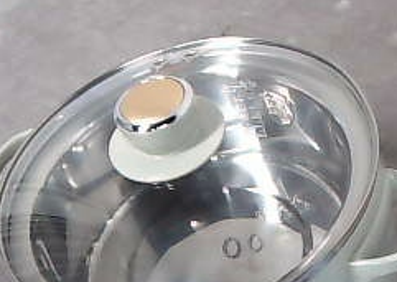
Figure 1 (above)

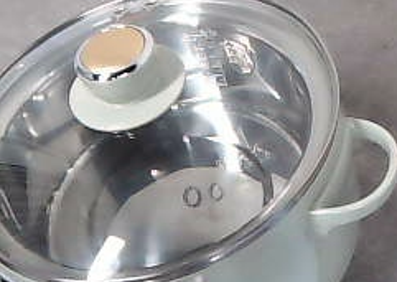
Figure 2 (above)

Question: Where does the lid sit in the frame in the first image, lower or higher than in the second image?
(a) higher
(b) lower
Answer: (b)

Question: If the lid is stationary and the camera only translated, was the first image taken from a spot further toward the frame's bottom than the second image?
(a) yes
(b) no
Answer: (b)

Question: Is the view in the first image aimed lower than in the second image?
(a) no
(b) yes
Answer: (a)

